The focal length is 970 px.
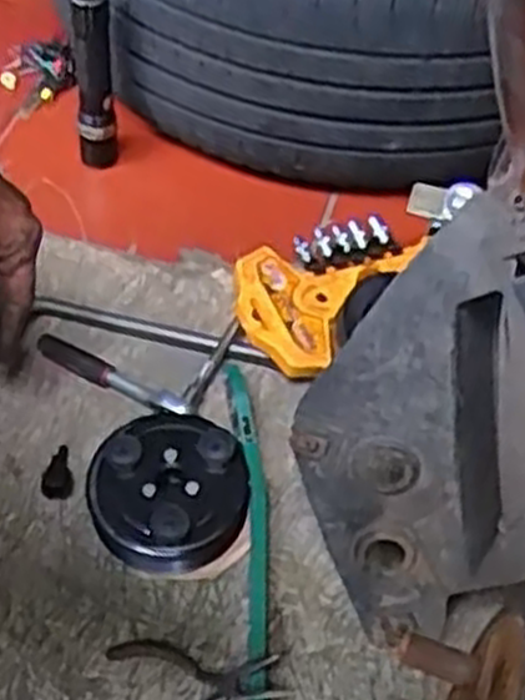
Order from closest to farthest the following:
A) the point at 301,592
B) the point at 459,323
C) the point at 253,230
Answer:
the point at 459,323
the point at 301,592
the point at 253,230

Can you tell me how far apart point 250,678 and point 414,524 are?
0.467ft

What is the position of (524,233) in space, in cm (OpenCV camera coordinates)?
(12.3, -5.2, 48.4)

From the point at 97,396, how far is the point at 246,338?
0.406ft

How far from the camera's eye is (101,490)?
2.187ft

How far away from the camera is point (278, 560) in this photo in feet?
2.196

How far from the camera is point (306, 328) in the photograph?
2.457 ft

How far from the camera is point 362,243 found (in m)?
0.829

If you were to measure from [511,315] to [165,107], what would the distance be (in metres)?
0.471

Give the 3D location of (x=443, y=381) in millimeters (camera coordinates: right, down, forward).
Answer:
(96, 18, 531)

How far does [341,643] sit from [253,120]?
439mm

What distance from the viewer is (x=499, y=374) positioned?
1.754 ft

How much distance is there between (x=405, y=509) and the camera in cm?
58.5

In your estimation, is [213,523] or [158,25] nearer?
[213,523]

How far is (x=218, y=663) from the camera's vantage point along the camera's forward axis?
0.624 meters

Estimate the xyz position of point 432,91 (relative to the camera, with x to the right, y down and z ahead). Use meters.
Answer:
(0.128, -0.193, 0.794)

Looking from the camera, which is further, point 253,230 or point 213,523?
point 253,230

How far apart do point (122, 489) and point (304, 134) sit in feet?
1.135

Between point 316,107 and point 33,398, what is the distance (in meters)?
0.323

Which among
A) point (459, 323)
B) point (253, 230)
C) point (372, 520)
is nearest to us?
point (459, 323)

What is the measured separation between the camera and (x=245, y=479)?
0.667m

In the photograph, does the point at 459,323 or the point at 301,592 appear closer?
the point at 459,323

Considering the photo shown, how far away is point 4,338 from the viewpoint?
0.653 m
